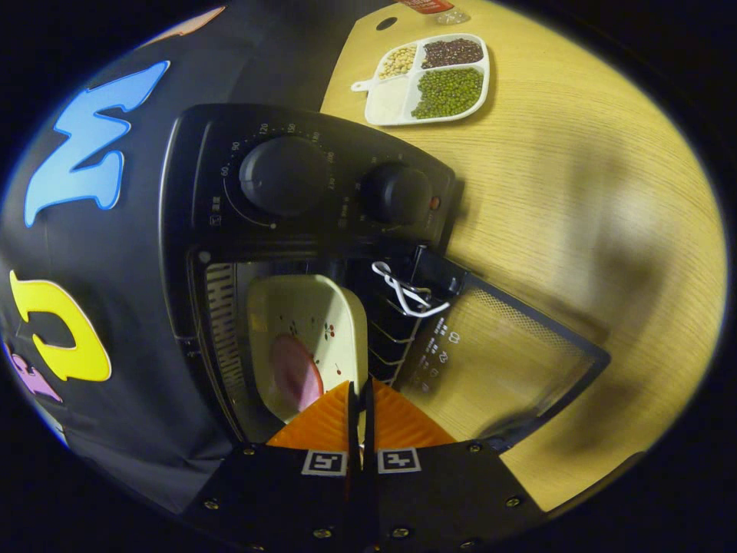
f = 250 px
**Taking depth into account, what's the distance between the surface at column 300, row 331 and the surface at column 500, row 192? Report lengths in m.**
0.189 m

**What's the range from the camera to the surface at column 300, row 331? Report lengths in m.**
0.167 m

**Next, the distance between the surface at column 318, row 348 and the surface at column 216, row 153. Report lengths in m.**
0.141 m

**the camera and the surface at column 375, row 286 more than 0.3 m apart? (Y/N)**
N

**i need the depth for the surface at column 501, row 236
Report lengths in m.**
0.161 m

